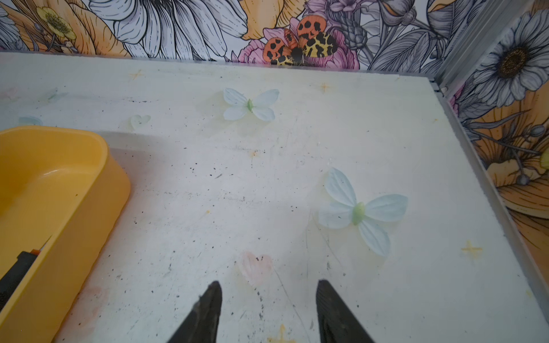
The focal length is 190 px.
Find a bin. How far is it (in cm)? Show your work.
Pixel: (75, 207)
Edge pixels: (65, 128), (65, 319)
Size in pixels = 319 - 128 = 191 px
Actual size ≈ 18.9 cm
Depth = focal length * actual size / size in pixels = 190 * 18.9 / 191 = 18.8 cm
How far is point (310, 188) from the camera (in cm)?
25.8
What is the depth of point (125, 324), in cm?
18.2
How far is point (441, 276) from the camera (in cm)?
20.5
